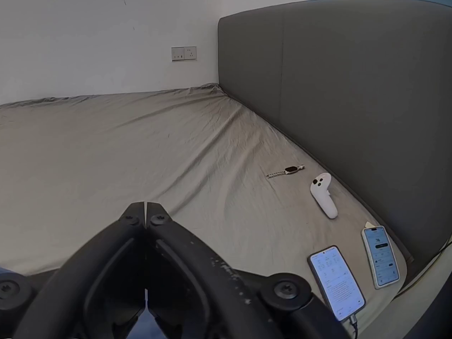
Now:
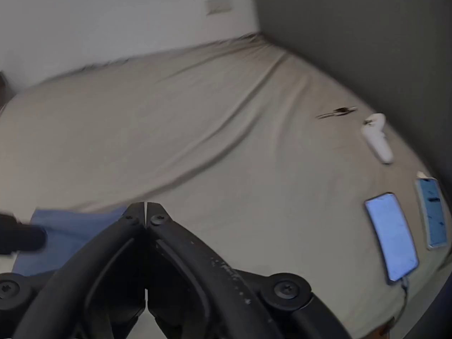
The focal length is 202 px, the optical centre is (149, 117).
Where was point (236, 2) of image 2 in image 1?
[199, 56]
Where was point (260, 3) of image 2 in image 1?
[223, 59]
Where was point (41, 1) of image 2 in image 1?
[14, 23]
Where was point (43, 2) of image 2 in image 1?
[17, 24]
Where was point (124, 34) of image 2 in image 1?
[88, 72]
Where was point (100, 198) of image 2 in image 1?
[56, 238]
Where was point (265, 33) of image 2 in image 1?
[223, 86]
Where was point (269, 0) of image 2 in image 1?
[231, 56]
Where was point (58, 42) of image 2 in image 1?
[22, 68]
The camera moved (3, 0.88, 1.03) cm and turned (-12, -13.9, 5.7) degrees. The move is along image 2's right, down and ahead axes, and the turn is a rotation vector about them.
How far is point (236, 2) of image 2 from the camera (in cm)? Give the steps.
Match in image 1: (199, 56)
Lens distortion: too large to triangulate
Estimated depth ≈ 110.4 cm
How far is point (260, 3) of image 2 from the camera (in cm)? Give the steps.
Match in image 1: (223, 59)
Lens distortion: too large to triangulate
Estimated depth ≈ 95.8 cm
